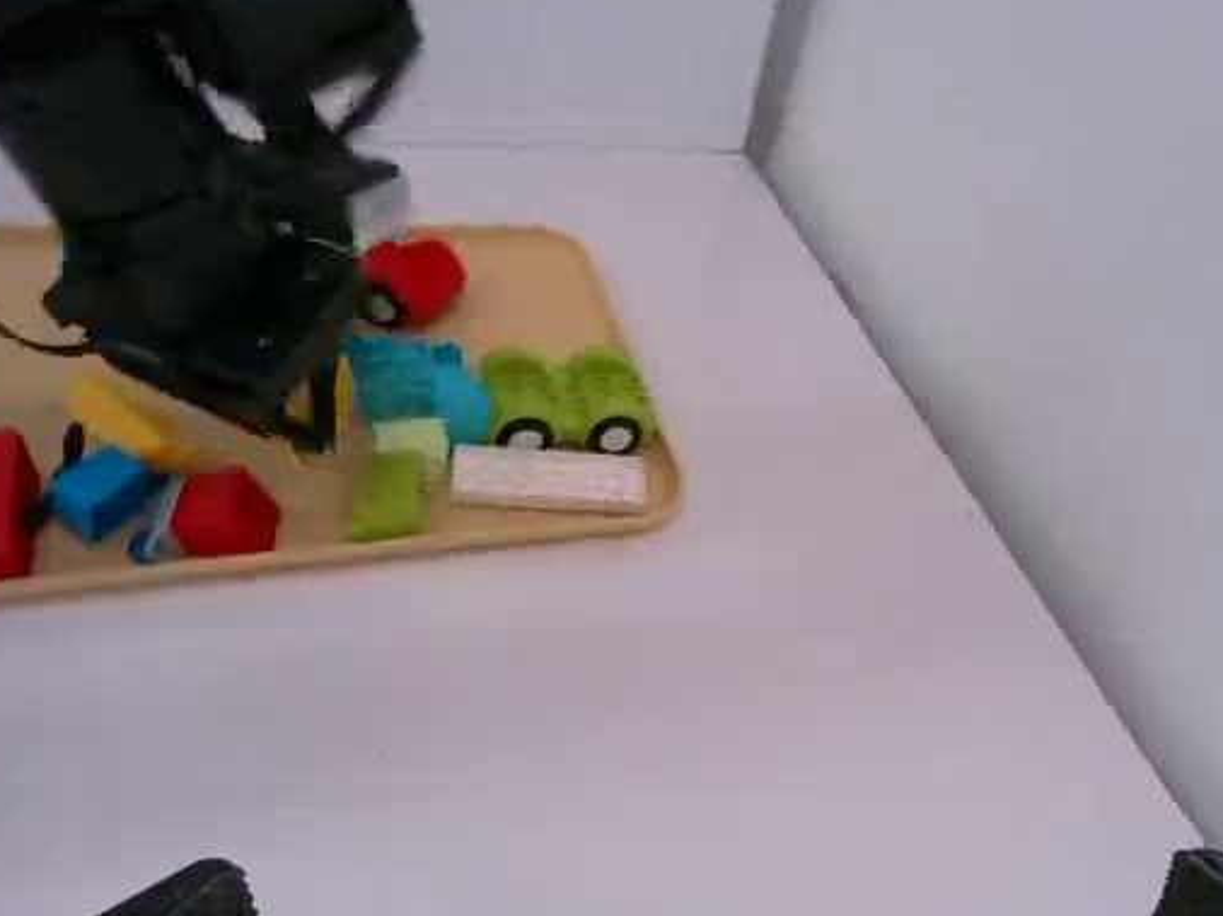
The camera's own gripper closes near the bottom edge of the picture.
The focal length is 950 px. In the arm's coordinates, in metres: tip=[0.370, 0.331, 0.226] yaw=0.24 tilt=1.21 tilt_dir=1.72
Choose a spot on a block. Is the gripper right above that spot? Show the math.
Block: at (494, 477)
Where the gripper would land: below the picture
Gap right in the picture ~ -0.054 m
Gap up in the picture ~ 0.311 m
Picture right, in the arm's axes = (cos(yaw), sin(yaw)) = (cos(0.24), sin(0.24)) = (0.971, 0.238)
Picture up, in the arm's axes = (-sin(yaw), cos(yaw)) = (-0.238, 0.971)
Move = gap right * picture right + gap up * picture up = -0.054 * (0.971, 0.238) + 0.311 * (-0.238, 0.971) = (-0.126, 0.289) m
Goal = tip + move = (0.370, 0.331) + (-0.126, 0.289) = (0.244, 0.620) m
Distance to move = sqrt((-0.126)**2 + 0.289**2) = 0.315 m
Lined up (within 0.02 m)? 0.315 >= 0.02, so no
